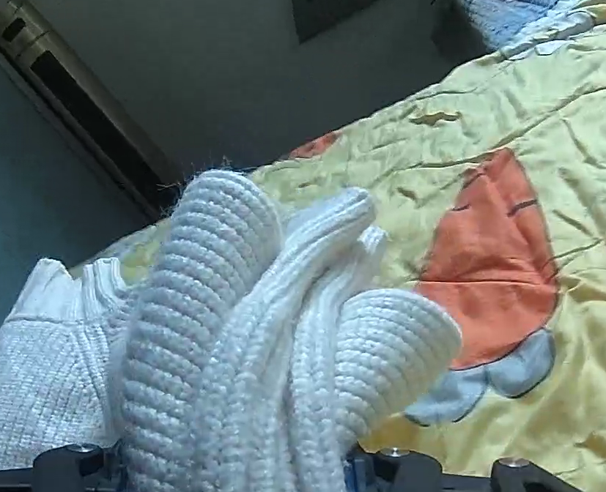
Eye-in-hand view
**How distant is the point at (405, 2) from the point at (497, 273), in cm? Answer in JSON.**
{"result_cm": 110.3}

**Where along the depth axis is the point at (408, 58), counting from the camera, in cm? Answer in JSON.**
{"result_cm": 127.6}

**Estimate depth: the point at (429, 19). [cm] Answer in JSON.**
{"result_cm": 120.6}

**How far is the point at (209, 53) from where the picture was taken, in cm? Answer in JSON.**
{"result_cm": 135.7}

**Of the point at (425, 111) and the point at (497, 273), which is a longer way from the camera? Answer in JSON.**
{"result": "point at (425, 111)"}

